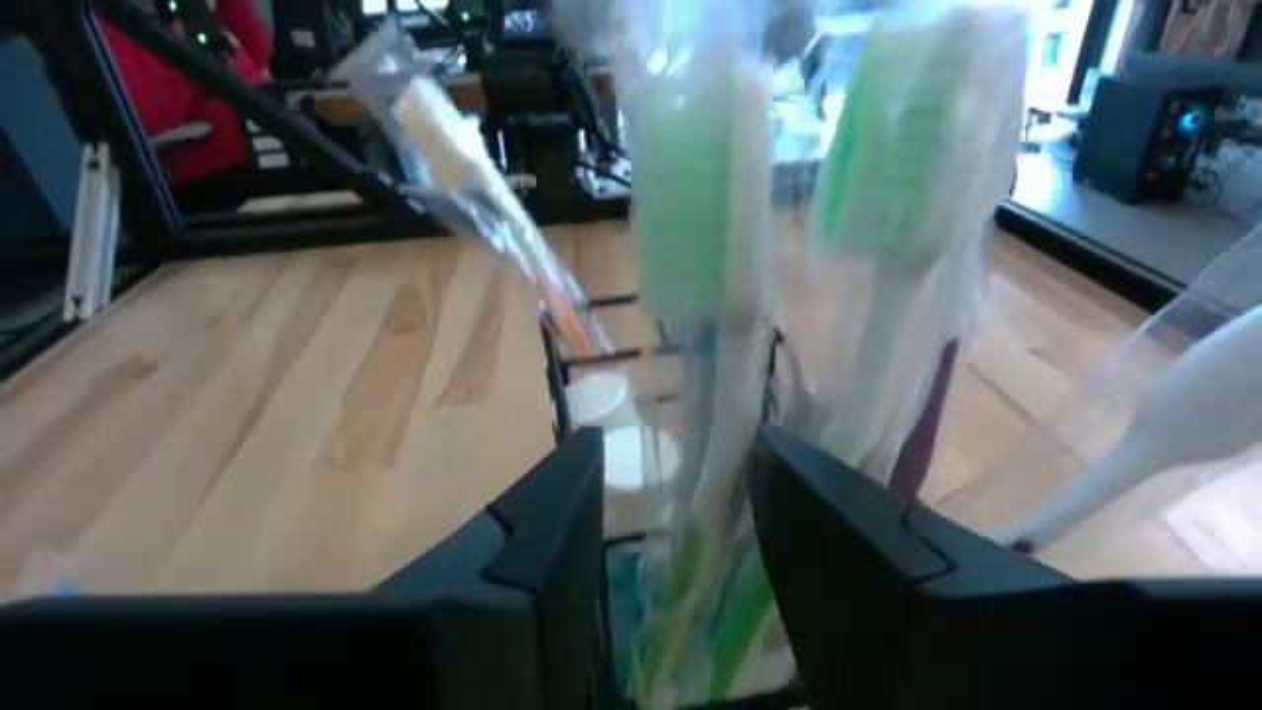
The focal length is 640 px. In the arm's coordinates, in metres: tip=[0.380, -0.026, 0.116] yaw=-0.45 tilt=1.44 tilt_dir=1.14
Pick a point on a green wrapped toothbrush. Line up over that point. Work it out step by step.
Green wrapped toothbrush: pixel (695, 235)
Where the gripper would land: (689, 458)
Offset right in the picture: about 0.003 m
Offset up in the picture: about -0.003 m
Picture right, in the arm's axes = (cos(yaw), sin(yaw)) = (cos(-0.45), sin(-0.45)) = (0.900, -0.435)
Picture up, in the arm's axes = (-sin(yaw), cos(yaw)) = (0.435, 0.900)
Move = offset right * picture right + offset up * picture up = 0.003 * (0.900, -0.435) + (-0.003) * (0.435, 0.900) = (0.001, -0.004) m
Goal = tip + move = (0.380, -0.026) + (0.001, -0.004) = (0.381, -0.030) m
Distance to move = sqrt(0.001^2 + (-0.004)^2) = 0.004 m
Lined up before moving (within 0.02 m)? 0.004 < 0.02, so yes
